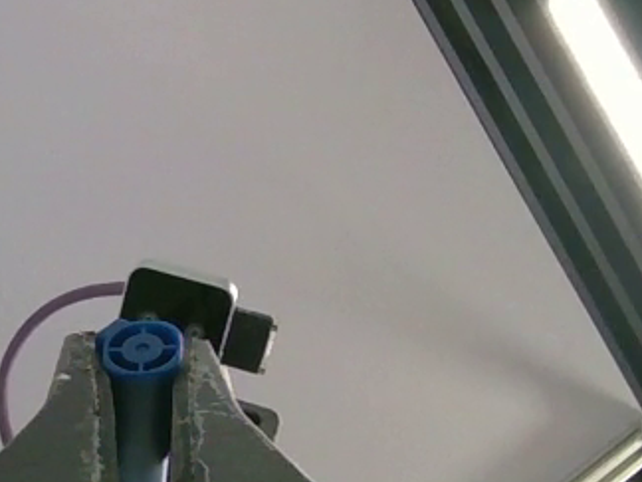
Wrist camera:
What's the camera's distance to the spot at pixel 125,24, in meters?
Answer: 0.859 meters
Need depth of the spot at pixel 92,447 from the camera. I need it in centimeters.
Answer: 9.2 centimeters
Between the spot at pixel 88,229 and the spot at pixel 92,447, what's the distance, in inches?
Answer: 30.0 inches
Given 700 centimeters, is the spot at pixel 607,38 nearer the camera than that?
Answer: yes
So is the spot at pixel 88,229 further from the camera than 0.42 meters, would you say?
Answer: yes
